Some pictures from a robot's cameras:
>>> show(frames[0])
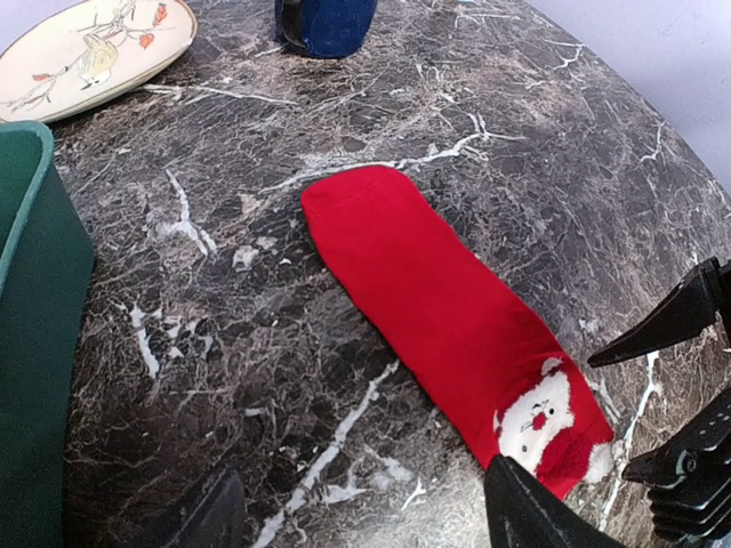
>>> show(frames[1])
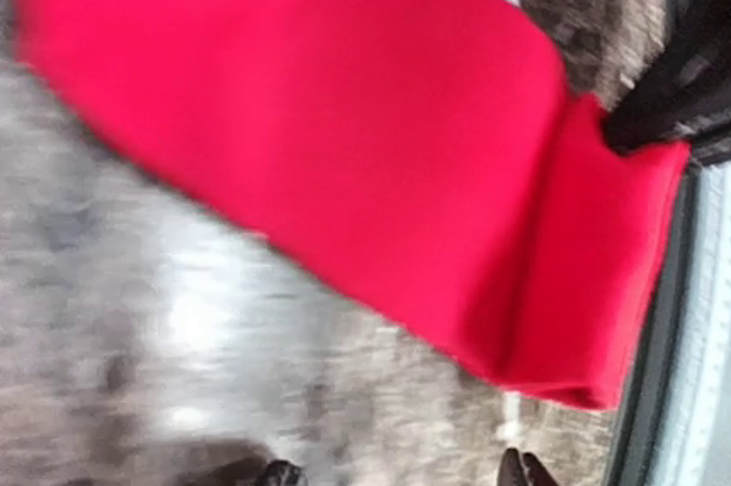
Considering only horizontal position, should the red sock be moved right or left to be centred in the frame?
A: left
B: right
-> B
